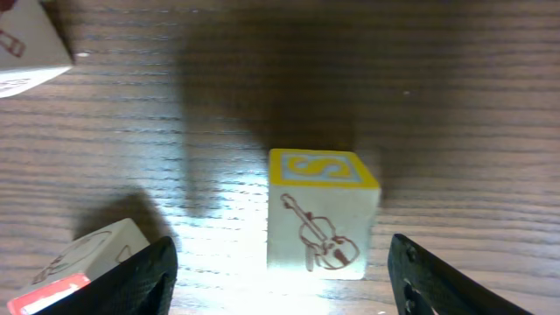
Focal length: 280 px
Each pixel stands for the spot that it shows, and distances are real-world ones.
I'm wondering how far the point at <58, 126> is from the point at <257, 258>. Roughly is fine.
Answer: 3 inches
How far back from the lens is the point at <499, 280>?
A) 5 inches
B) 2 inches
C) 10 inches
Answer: A)
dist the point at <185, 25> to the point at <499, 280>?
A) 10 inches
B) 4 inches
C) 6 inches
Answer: C)
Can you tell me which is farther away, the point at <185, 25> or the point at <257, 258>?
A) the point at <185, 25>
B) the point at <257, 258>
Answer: B)
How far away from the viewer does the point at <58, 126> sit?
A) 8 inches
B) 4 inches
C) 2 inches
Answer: B)
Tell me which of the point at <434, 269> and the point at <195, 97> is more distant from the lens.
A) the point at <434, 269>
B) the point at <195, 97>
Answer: B)
